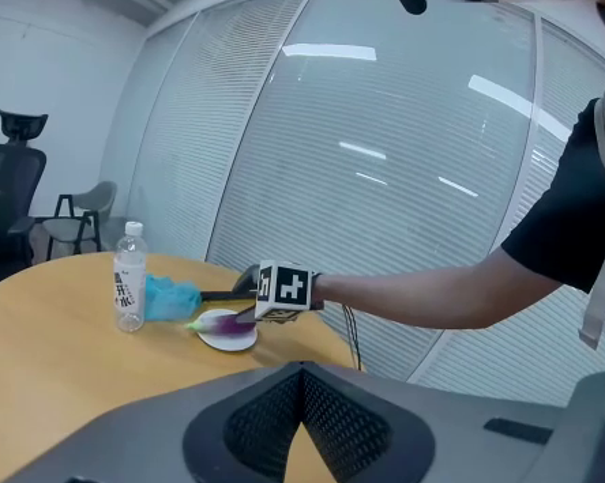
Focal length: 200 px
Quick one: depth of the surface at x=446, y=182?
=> That's 58.8 cm.
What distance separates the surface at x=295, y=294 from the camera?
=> About 28.3 cm.
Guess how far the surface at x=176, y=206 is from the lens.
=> Looks like 110.1 cm.
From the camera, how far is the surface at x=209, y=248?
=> It's 99.7 cm away.
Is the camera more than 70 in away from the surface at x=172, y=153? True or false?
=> false
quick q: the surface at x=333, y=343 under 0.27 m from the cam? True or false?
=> false
